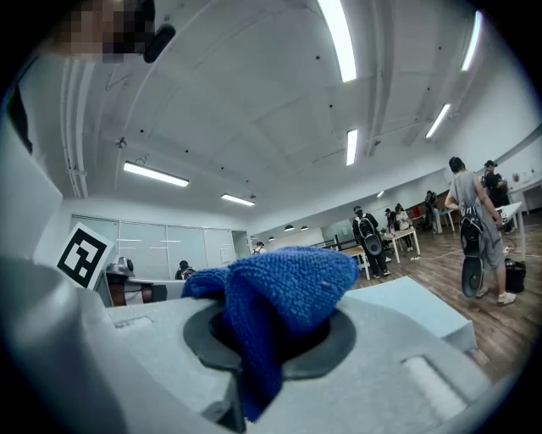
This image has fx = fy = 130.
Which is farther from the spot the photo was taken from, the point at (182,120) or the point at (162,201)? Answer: The point at (162,201) is deeper.
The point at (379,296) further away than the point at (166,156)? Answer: no
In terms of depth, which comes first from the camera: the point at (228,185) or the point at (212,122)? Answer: The point at (212,122) is closer.
